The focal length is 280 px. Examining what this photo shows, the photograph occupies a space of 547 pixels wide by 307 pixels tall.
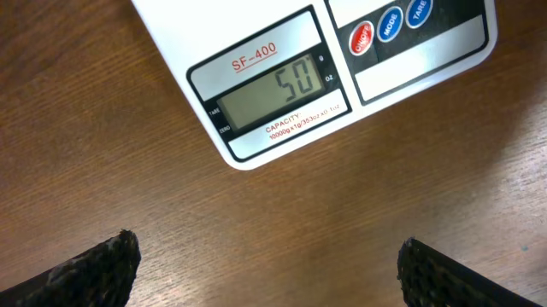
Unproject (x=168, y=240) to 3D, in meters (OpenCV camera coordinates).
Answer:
(-0.072, 0.058, 0.186)

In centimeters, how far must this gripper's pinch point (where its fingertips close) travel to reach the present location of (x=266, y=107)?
7.6

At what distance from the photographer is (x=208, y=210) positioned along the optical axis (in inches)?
7.07

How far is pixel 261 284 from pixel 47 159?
162 millimetres

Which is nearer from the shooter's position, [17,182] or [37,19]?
[37,19]

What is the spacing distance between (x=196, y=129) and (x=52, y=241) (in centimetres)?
13.1

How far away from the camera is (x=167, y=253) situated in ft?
0.620

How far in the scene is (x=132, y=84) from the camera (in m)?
0.159

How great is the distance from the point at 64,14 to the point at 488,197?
0.892ft

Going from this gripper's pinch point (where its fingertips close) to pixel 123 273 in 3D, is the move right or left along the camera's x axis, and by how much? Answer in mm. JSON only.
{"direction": "left", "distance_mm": 47}

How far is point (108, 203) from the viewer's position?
17.9 cm

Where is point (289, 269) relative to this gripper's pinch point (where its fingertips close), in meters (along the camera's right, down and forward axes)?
(0.011, 0.046, 0.096)

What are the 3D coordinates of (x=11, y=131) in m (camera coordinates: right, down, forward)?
(-0.160, -0.014, 0.167)

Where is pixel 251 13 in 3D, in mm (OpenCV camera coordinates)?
(-11, -65, 127)

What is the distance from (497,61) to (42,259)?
0.315 m

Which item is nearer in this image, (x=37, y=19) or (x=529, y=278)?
(x=37, y=19)

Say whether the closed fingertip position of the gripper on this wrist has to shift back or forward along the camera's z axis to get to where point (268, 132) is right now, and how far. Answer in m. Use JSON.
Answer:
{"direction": "forward", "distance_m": 0.053}

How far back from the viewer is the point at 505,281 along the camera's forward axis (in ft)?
0.627

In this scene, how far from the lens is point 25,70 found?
15.7 centimetres

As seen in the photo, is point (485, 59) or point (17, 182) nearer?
point (485, 59)

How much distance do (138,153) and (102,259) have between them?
0.105 meters

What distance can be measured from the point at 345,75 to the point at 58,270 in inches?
5.22

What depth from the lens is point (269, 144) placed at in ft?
0.495

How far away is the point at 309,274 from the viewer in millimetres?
192

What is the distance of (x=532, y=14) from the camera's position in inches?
5.76
